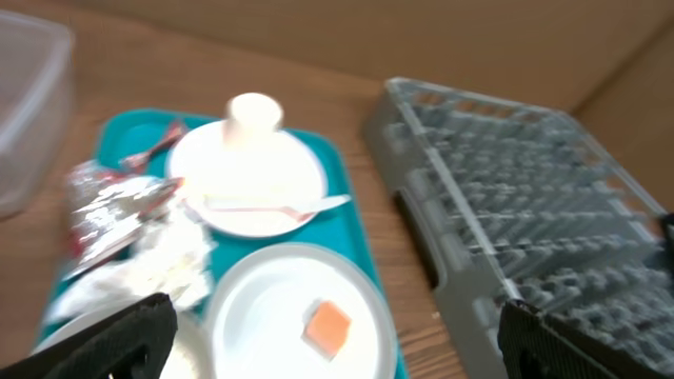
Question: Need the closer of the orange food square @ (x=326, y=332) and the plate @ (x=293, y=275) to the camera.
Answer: Looks like the orange food square.

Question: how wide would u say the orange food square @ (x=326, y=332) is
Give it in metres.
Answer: roughly 0.038 metres

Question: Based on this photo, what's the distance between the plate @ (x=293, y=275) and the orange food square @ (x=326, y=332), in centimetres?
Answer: ~7.4 centimetres

